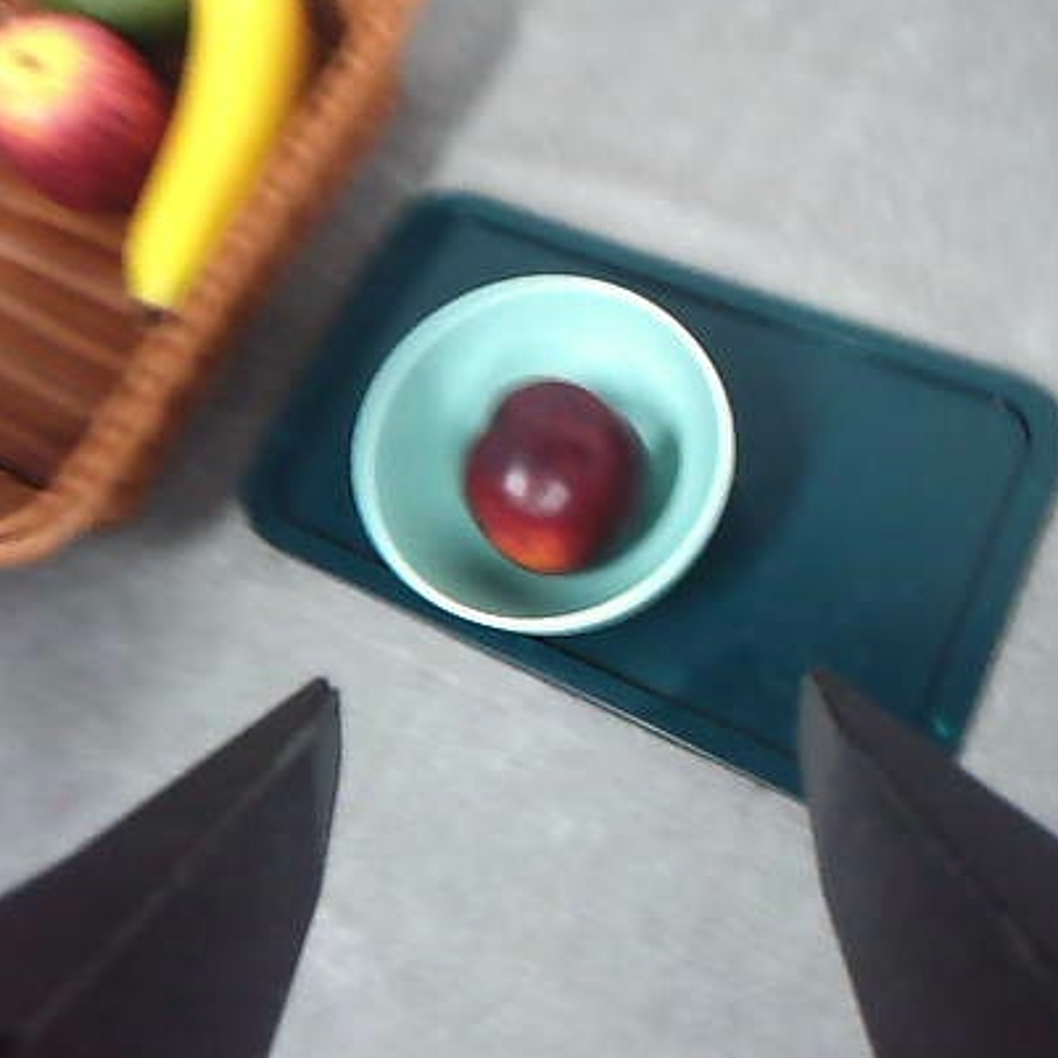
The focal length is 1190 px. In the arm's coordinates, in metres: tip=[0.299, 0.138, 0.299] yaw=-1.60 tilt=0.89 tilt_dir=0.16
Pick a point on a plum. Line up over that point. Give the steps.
Plum: at (552, 473)
Going straight down, the gripper lands at: (762, 951)
Gap right in the picture ≈ -0.050 m
Gap up in the picture ≈ 0.131 m
Picture right, in the arm's axes = (cos(yaw), sin(yaw)) = (cos(-1.60), sin(-1.60)) = (-0.029, -1.000)
Picture up, in the arm's axes = (-sin(yaw), cos(yaw)) = (1.000, -0.029)
Move = gap right · picture right + gap up · picture up = -0.050 · (-0.029, -1.000) + 0.131 · (1.000, -0.029) = (0.132, 0.046) m
New position = tip + move = (0.299, 0.138) + (0.132, 0.046) = (0.431, 0.184) m
Distance to move = √(0.132² + 0.046²) = 0.140 m
Lined up before the move (within 0.02 m)? 0.140 ≥ 0.02, so no
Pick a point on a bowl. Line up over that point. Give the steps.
Bowl: at (407, 492)
Going straight down, the gripper lands at: (762, 951)
Gap right in the picture ≈ -0.103 m
Gap up in the picture ≈ 0.136 m
Picture right, in the arm's axes = (cos(yaw), sin(yaw)) = (cos(-1.60), sin(-1.60)) = (-0.029, -1.000)
Picture up, in the arm's axes = (-sin(yaw), cos(yaw)) = (1.000, -0.029)
Move = gap right · picture right + gap up · picture up = -0.103 · (-0.029, -1.000) + 0.136 · (1.000, -0.029) = (0.139, 0.099) m
New position = tip + move = (0.299, 0.138) + (0.139, 0.099) = (0.438, 0.237) m
Distance to move = √(0.139² + 0.099²) = 0.171 m
Lined up before the move (within 0.02 m)? 0.171 ≥ 0.02, so no
